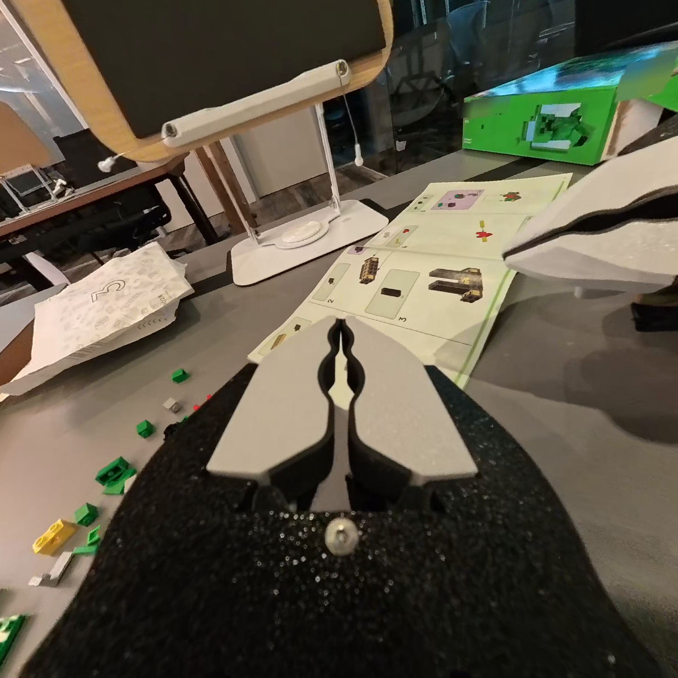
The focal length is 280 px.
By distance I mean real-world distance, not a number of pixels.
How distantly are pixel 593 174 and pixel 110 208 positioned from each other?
1.789 meters

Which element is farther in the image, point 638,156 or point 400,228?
point 400,228

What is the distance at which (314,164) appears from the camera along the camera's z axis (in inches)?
135.36

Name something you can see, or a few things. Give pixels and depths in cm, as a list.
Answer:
- white paper bag (106,304): 31.8 cm
- wood-edged dark panel (220,66): 29.0 cm
- green lego box (572,121): 34.7 cm
- white lamp stand (308,235): 40.6 cm
- open instruction booklet (433,271): 25.4 cm

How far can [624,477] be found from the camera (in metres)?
0.129

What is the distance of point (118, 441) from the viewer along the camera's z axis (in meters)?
0.228

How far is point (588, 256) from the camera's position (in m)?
0.116

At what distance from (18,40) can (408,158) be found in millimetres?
3420

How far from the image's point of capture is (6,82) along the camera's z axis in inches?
95.84

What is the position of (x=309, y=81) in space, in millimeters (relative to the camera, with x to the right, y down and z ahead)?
(-31, -269, 297)

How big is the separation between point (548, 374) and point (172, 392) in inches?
11.42

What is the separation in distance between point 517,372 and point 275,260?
0.320m

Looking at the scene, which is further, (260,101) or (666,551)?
(260,101)

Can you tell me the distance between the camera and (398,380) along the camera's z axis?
0.090 m

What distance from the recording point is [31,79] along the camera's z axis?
8.063 ft

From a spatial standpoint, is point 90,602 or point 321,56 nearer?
point 90,602

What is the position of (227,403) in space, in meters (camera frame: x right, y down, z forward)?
(-0.032, 0.018, 0.081)

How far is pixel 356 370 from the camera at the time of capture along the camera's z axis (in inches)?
3.81
